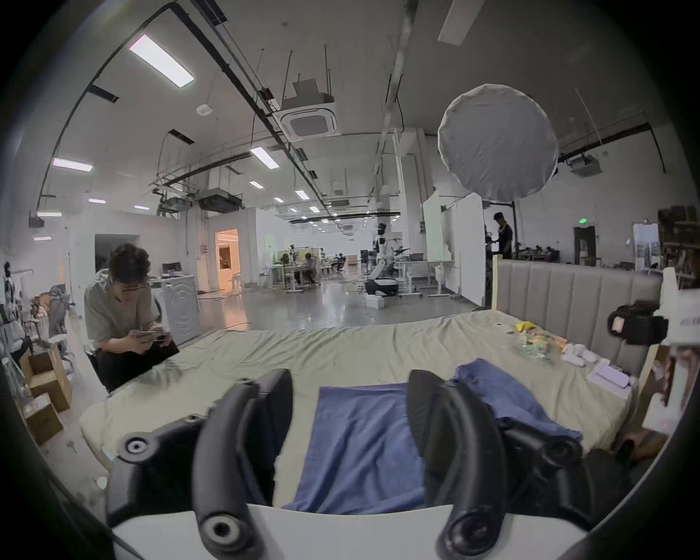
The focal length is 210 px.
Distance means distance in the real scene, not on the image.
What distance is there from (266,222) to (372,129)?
5112mm

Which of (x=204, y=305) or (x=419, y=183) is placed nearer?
(x=204, y=305)

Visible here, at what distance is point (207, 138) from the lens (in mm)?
4604

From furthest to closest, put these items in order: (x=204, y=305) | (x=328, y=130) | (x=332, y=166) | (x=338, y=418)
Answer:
(x=332, y=166) → (x=204, y=305) → (x=328, y=130) → (x=338, y=418)

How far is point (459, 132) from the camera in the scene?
100.1 centimetres

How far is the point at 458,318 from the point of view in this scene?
121.4 cm

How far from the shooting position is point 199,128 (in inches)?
159.17

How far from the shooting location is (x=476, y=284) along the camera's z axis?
289.6 centimetres

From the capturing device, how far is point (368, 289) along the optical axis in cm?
438.1

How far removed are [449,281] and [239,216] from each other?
732.1 centimetres

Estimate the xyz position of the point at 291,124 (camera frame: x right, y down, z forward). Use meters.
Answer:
(-1.012, -2.694, 2.810)

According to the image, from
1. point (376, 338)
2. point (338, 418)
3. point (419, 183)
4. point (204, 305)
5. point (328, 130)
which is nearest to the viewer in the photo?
point (338, 418)

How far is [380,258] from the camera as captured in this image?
14.300 ft

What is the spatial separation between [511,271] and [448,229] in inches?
131.43

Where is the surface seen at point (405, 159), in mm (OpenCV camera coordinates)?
(1828, -4033, 5984)

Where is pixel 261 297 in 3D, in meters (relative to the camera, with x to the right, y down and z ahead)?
(-2.461, 0.455, 5.432)

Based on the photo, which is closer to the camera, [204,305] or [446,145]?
[446,145]

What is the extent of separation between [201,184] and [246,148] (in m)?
2.431

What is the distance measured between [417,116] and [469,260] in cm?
516.2

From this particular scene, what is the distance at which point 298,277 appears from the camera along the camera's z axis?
6462 millimetres

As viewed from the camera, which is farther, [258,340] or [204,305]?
[204,305]

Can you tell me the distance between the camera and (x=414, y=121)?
525.7cm

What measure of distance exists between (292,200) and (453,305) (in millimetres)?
7360
